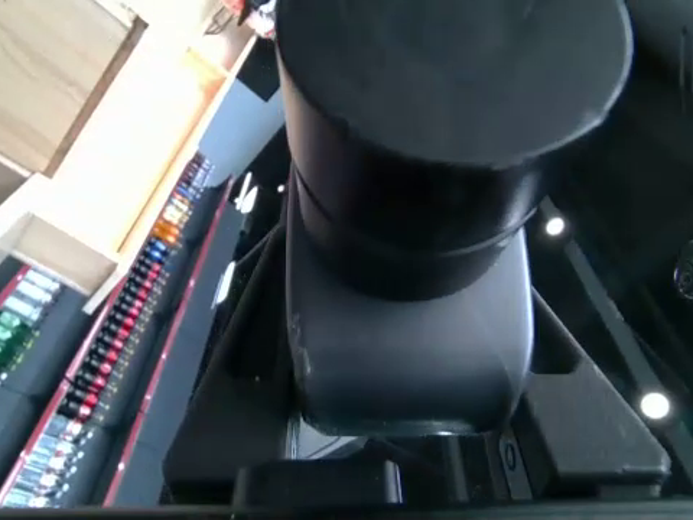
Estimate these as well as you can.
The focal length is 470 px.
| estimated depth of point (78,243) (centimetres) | 82.0 |
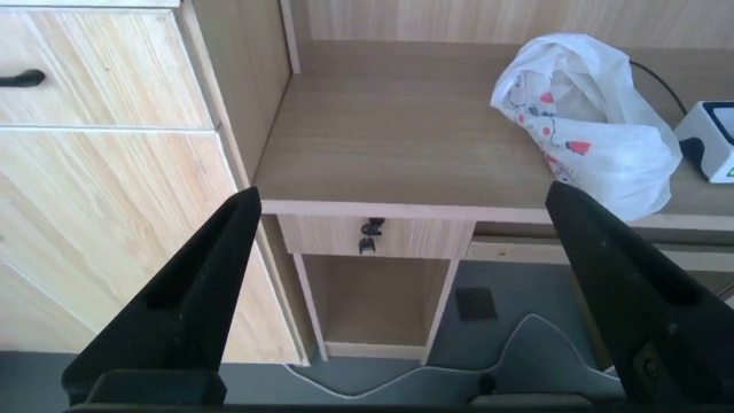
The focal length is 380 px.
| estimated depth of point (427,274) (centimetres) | 95.5 |
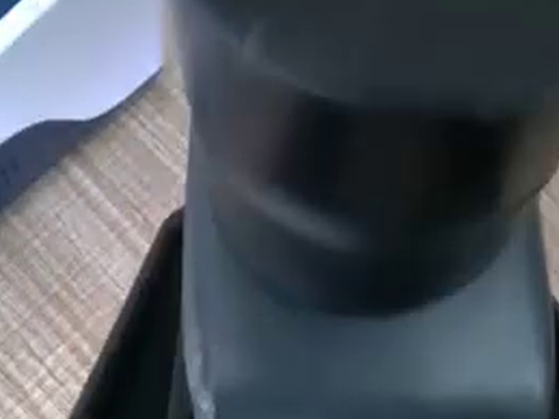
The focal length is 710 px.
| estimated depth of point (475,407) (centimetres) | 7.0 |
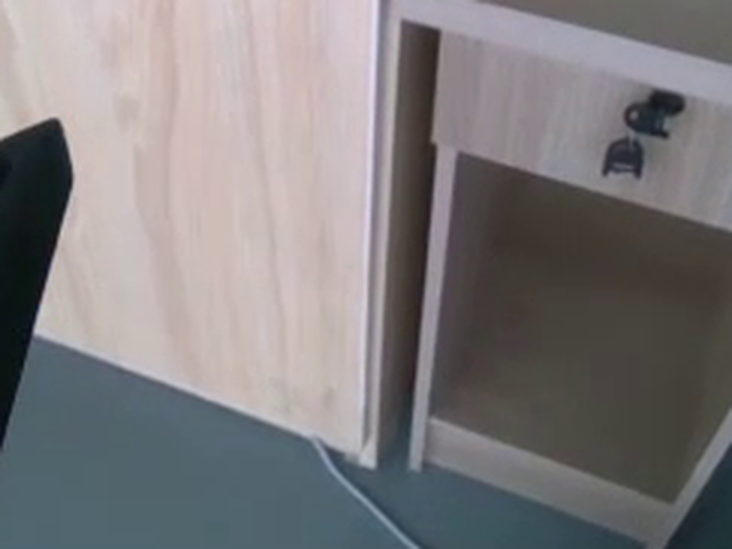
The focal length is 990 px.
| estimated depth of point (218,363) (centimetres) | 105.5 |
